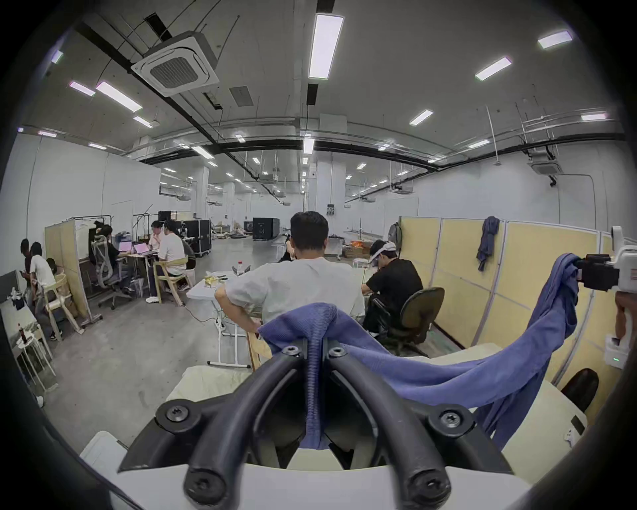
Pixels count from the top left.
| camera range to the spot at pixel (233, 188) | 7.16 m. |
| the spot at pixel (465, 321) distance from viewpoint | 1.52 m. |
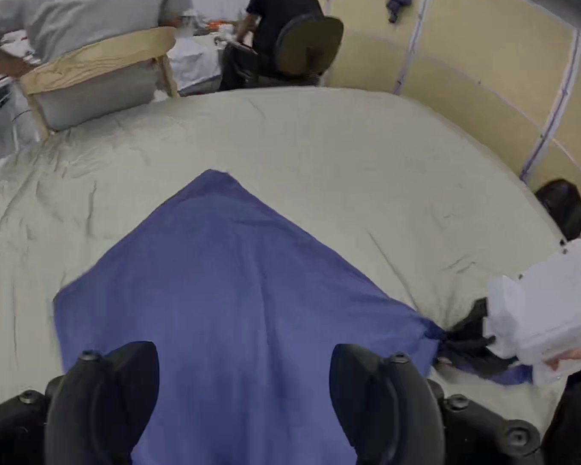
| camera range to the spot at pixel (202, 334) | 0.23 m. |
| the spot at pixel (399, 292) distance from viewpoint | 0.30 m. |
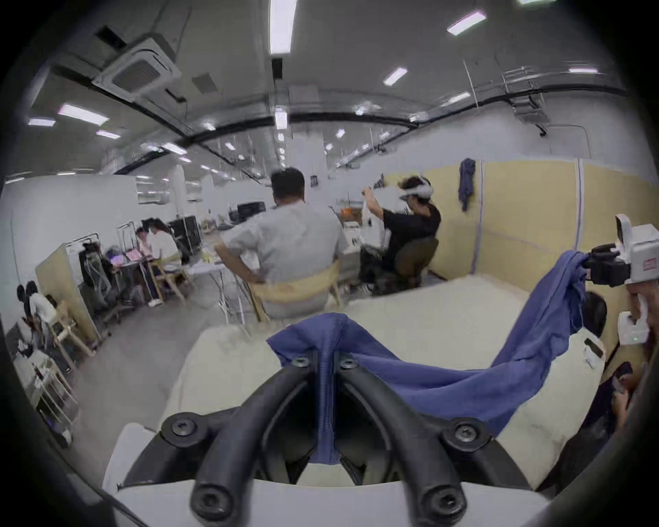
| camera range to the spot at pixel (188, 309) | 2.15 m. |
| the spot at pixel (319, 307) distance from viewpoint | 1.08 m. |
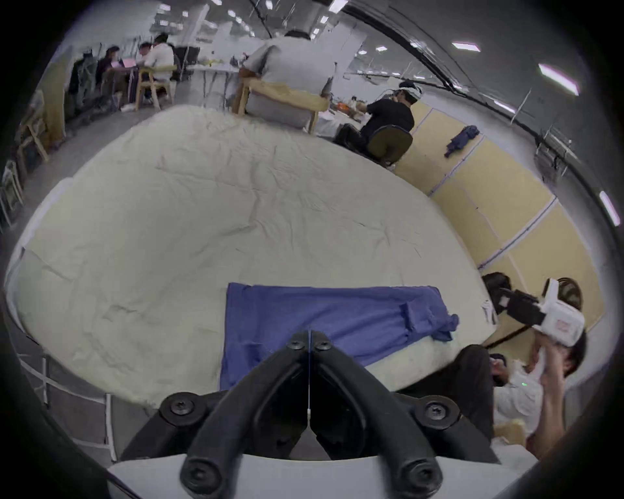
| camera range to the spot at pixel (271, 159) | 0.55 m. |
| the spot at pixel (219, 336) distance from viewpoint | 0.22 m. |
